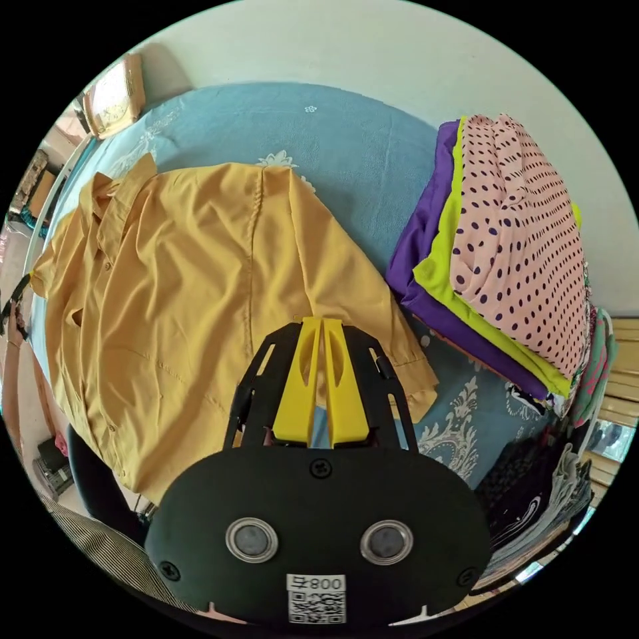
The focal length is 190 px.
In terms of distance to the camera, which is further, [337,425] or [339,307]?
[339,307]

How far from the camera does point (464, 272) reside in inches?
3.81

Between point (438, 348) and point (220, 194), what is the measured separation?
1.004 ft

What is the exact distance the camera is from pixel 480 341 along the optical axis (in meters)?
0.13

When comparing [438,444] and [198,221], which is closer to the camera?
[198,221]

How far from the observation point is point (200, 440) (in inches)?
6.87

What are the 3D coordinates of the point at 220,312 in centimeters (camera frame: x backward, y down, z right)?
(-16.8, -1.1, -9.5)

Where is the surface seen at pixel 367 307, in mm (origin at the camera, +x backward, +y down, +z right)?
(-176, -16, 48)

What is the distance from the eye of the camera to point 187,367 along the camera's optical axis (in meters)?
0.17

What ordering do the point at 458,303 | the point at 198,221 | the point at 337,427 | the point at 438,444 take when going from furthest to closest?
the point at 438,444 → the point at 198,221 → the point at 458,303 → the point at 337,427

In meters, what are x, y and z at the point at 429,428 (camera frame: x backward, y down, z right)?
(-0.200, 0.139, 0.148)

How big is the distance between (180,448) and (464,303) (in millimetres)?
353

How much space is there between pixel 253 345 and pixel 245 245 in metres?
0.10

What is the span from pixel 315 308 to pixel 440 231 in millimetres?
133

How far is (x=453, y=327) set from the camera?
0.14 meters

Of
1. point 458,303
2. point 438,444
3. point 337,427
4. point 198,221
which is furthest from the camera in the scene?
point 438,444

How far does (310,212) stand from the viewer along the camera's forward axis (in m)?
0.17

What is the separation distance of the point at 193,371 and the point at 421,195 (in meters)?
0.33

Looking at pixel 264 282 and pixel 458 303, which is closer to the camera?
pixel 458 303

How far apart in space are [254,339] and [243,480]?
0.479ft

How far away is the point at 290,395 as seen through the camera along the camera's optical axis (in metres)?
0.07

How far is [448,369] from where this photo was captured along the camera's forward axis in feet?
0.66

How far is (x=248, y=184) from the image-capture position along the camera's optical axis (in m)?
0.15
